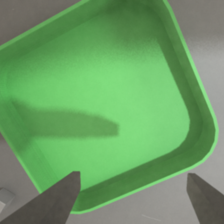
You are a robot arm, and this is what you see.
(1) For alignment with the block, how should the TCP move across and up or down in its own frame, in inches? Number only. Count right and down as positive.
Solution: (-8.2, 4.0)
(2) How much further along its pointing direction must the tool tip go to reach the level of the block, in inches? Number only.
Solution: 4.2
